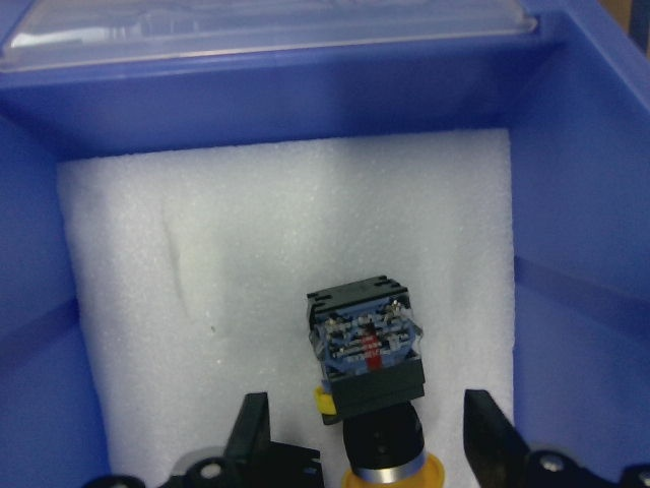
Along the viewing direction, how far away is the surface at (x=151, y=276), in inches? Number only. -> 7.5
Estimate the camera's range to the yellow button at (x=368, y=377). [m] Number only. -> 0.168
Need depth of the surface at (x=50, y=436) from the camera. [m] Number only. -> 0.167
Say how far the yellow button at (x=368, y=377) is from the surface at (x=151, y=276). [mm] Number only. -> 94
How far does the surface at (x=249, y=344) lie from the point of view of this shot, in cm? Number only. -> 19.4
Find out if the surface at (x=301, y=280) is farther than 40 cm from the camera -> no
